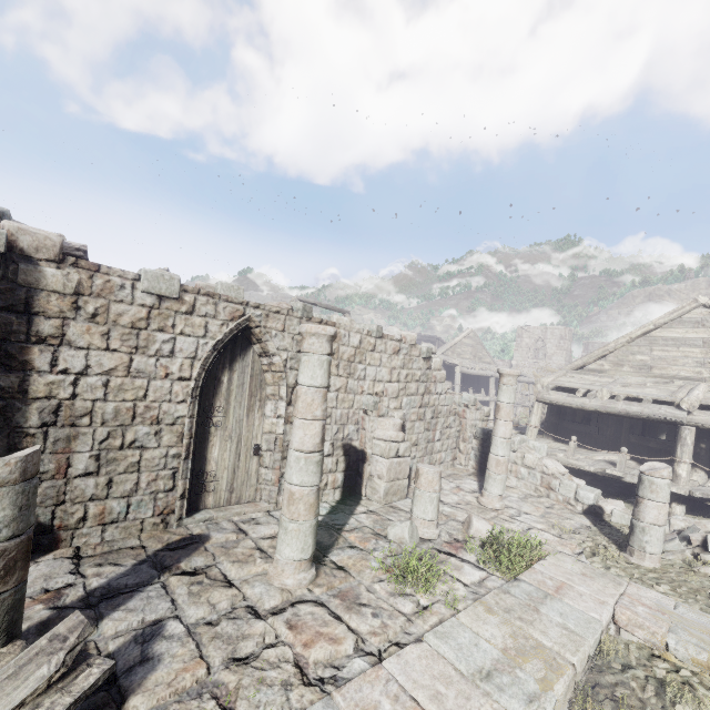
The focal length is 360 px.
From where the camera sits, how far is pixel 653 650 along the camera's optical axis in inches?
201

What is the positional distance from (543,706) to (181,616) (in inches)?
165

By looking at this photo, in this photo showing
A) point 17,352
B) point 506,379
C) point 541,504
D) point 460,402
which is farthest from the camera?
point 460,402

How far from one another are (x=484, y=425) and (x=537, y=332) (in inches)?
1406

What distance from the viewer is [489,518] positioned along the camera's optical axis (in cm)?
938

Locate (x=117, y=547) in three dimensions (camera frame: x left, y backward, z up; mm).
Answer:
(3925, -5855, -3175)

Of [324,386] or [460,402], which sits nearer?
[324,386]

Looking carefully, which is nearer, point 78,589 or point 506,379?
point 78,589

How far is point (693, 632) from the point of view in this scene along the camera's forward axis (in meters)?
5.11

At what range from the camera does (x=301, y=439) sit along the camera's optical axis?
17.9 feet

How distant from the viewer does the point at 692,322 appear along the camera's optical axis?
507 inches

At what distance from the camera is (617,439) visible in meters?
13.9

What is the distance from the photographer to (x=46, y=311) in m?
5.30

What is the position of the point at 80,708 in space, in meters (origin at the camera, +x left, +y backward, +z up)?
(2.54, -3.29, -3.27)

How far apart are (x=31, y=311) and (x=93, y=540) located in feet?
12.5

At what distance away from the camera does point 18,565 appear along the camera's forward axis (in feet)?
11.1

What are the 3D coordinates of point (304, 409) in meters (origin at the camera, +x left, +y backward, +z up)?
(0.78, -5.47, -0.85)

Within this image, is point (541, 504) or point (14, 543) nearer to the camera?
point (14, 543)

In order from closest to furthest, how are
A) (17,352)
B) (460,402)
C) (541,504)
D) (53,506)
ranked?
(17,352)
(53,506)
(541,504)
(460,402)

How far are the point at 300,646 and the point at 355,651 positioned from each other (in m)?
0.66

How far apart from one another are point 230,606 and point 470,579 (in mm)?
4066

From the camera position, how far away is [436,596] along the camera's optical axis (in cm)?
560

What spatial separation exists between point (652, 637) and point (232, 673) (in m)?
5.87
